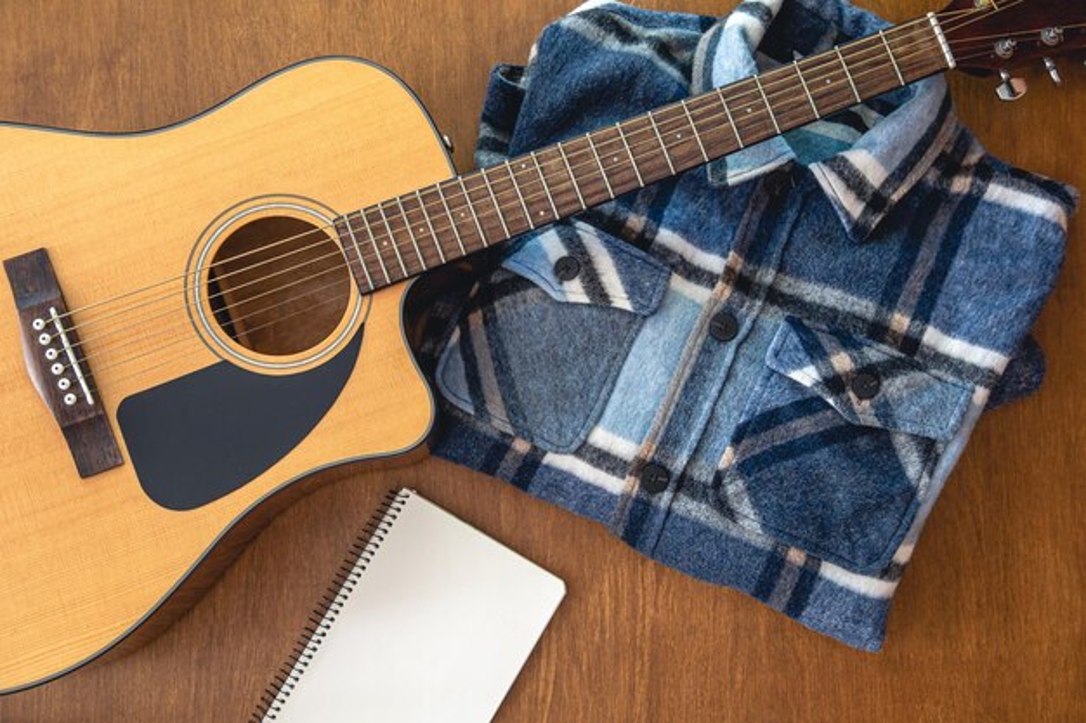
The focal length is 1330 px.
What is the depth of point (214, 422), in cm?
89.6
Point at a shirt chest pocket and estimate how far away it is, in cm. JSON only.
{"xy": [838, 446], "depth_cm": 94.1}
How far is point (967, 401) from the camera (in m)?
0.923
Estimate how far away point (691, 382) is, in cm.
95.7
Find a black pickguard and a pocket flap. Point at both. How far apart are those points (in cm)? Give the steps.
Black pickguard: pixel (224, 427), depth ≈ 89.6 cm
Pocket flap: pixel (870, 380), depth ≈ 92.7 cm
Offset across the image ≈ 44.5 cm
Depth offset = 92.7 - 89.6 = 3.1 cm
Straight-line distance = √(offset across the image² + depth offset²) = √(44.5² + 3.1²) = 44.6 cm
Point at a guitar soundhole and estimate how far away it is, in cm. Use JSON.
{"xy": [278, 286], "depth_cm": 95.3}
